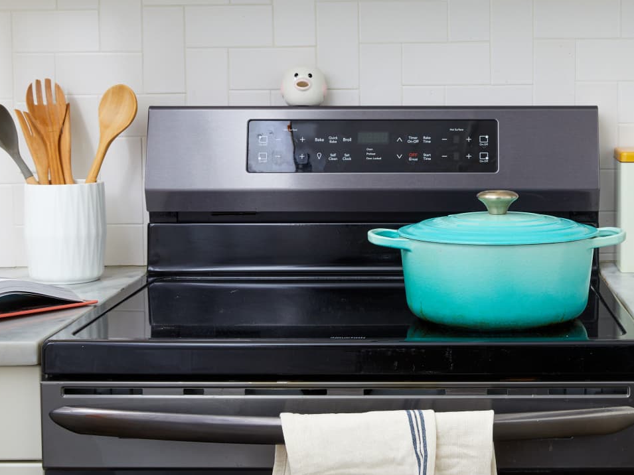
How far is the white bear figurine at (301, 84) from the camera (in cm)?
174.0
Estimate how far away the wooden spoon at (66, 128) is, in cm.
172.3
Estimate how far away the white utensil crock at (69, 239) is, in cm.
162.2
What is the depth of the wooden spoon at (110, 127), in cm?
174.3
